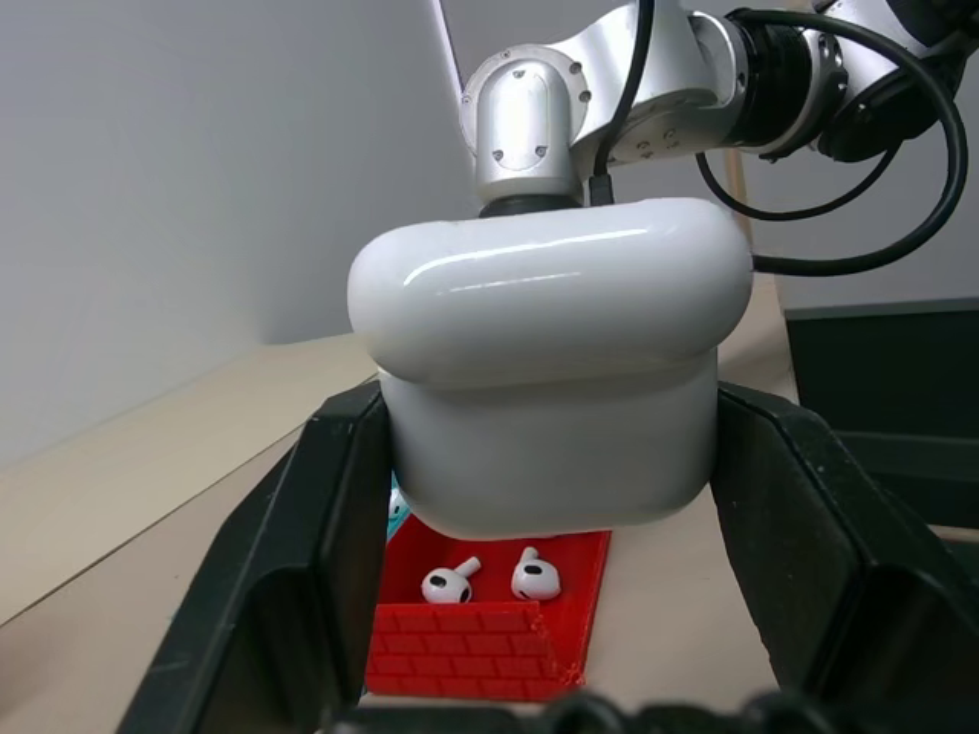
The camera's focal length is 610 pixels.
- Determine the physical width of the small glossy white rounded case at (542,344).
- roughly 4.7cm
